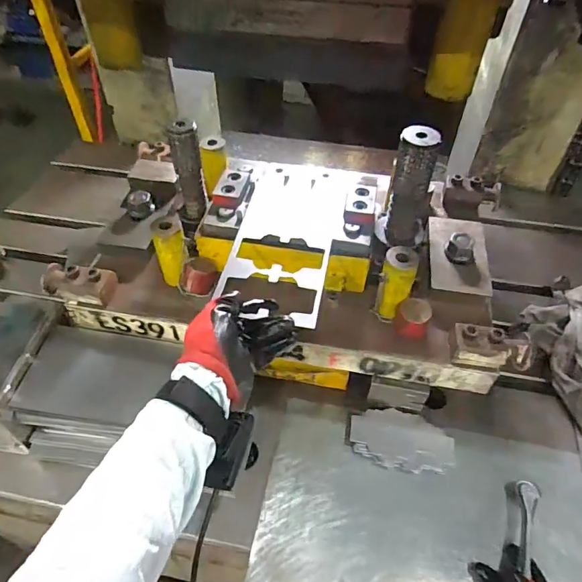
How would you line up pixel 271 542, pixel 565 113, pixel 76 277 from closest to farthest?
1. pixel 271 542
2. pixel 76 277
3. pixel 565 113

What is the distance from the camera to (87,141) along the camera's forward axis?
4.229 feet

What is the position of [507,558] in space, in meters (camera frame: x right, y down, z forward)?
(0.253, 0.313, 0.532)

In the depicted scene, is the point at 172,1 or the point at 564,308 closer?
the point at 172,1

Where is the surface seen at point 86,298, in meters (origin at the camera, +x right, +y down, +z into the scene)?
(-0.278, 0.010, 0.617)

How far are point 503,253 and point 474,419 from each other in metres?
0.334

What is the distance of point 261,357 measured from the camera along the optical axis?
19.03 inches

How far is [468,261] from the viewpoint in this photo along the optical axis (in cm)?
64.8

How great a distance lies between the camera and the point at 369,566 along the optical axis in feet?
1.767

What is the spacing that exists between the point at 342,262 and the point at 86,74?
38.77 inches

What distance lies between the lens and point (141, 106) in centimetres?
103.2

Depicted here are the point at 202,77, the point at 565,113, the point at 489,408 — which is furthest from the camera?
the point at 202,77

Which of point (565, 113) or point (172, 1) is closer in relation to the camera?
point (172, 1)

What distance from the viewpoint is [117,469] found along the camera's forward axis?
34.2cm

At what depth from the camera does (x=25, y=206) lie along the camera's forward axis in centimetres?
98.6

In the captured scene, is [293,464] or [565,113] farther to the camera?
[565,113]

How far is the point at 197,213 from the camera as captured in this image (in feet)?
2.210

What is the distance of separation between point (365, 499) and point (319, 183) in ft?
1.438

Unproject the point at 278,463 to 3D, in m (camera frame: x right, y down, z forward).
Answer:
(-0.017, 0.230, 0.605)

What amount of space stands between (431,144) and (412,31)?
16.3 centimetres

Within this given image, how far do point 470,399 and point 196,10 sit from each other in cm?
60.5

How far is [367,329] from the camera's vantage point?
60.2 cm

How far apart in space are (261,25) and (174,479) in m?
0.393
